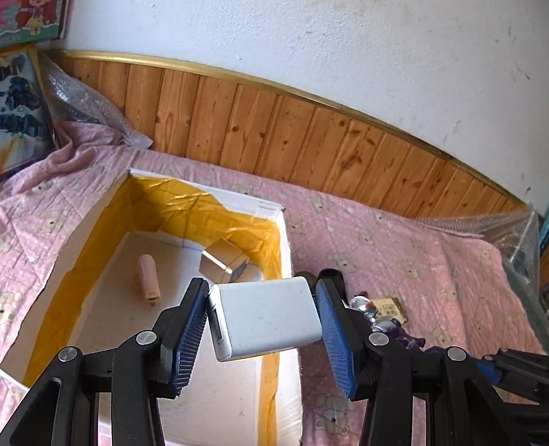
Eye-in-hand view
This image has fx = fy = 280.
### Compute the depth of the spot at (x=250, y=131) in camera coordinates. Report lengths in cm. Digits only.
62.6

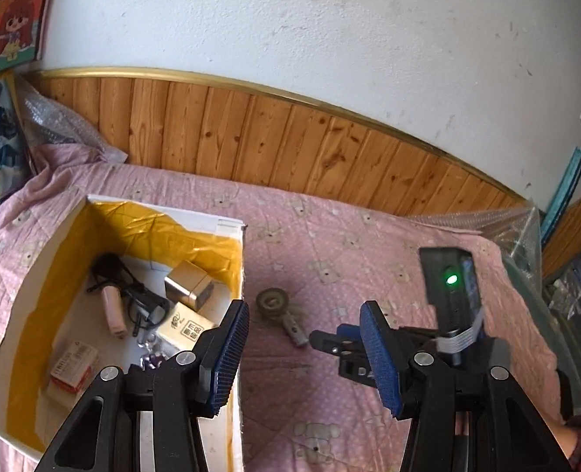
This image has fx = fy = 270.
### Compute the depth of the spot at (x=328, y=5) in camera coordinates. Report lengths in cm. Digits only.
39.1

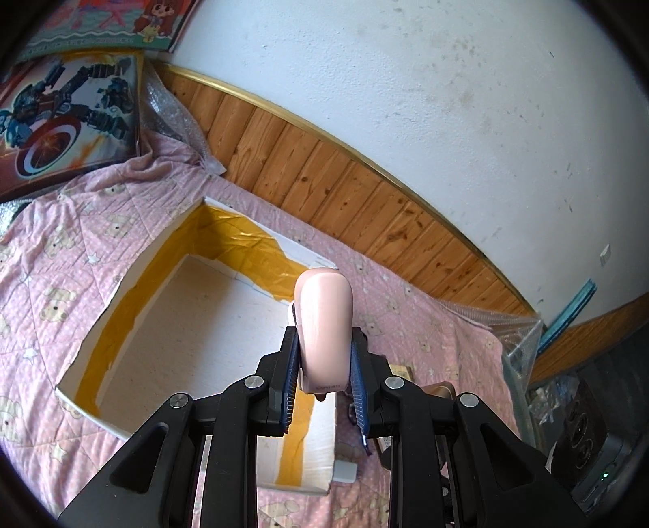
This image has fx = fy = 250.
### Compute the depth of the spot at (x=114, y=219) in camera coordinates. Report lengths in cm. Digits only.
32.3

